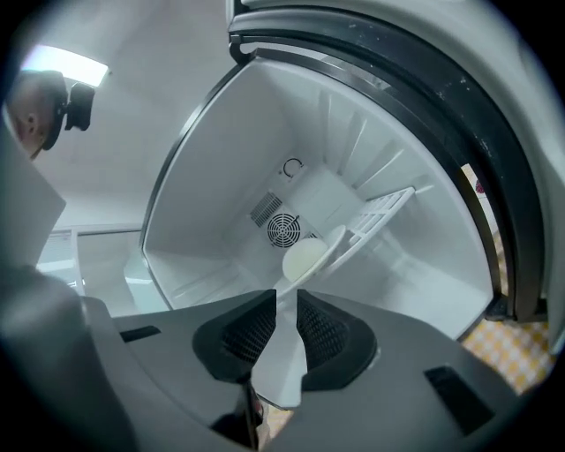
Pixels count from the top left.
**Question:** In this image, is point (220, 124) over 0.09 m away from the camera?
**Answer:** yep

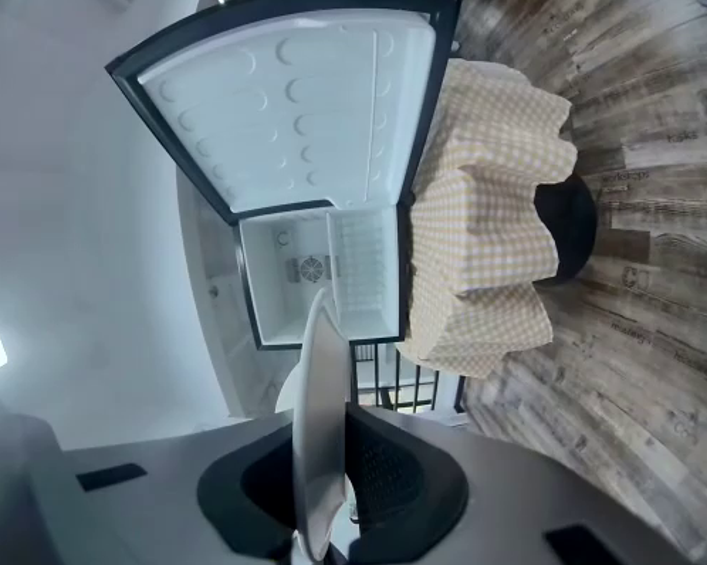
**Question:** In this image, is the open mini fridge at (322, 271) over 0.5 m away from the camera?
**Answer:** yep

